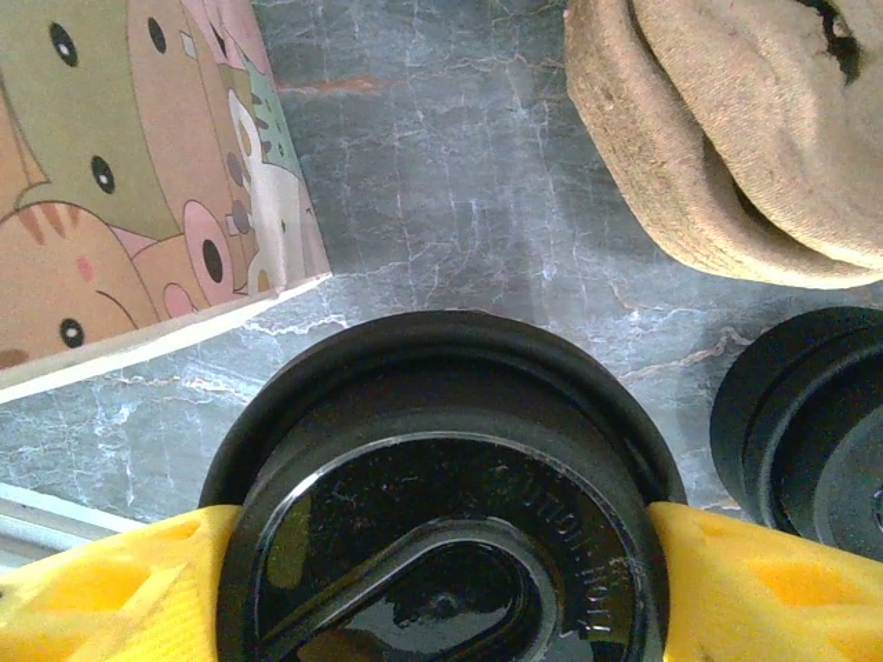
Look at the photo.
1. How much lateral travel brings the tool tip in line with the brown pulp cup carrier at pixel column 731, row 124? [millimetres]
Right by 53 millimetres.
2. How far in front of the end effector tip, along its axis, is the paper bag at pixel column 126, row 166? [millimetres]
19 millimetres.
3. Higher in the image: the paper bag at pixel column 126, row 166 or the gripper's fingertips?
The paper bag at pixel column 126, row 166.
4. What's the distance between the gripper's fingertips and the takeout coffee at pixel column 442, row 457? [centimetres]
2.2 centimetres.
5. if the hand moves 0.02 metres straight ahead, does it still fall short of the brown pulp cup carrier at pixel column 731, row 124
Yes.
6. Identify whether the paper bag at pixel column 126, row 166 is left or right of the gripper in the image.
Left.
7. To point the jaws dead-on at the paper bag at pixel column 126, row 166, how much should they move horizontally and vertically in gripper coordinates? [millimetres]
Left by 51 millimetres, then up by 58 millimetres.
